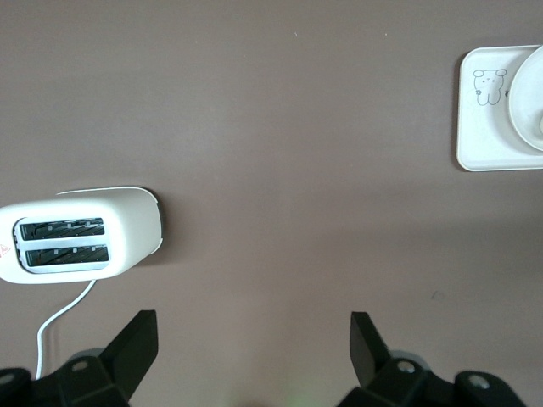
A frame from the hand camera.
what depth is the spot at (372, 21) at
Roughly is fine. Say it as you would aloud.
Answer:
five hundred eighty-five millimetres
Where along the depth axis is the plate at (528, 97), counting from the camera? Roughly is fine. Say it as you would aloud.
Answer:
six hundred one millimetres
What's the camera's distance to the spot at (187, 343)? Roughly is fine. Say it as you would aloud.
Answer:
six hundred eighty-one millimetres
Give the depth of the spot at (314, 151) relative to the camera. Roughly is fine. Say it as you would aloud.
Answer:
six hundred twenty millimetres
i need the depth for the spot at (331, 350)
Roughly is fine. Say it as you would aloud.
Answer:
six hundred eighty millimetres
What distance separates the spot at (334, 82) from the camera? Roughly is fine. Say it as you would aloud.
Answer:
six hundred two millimetres
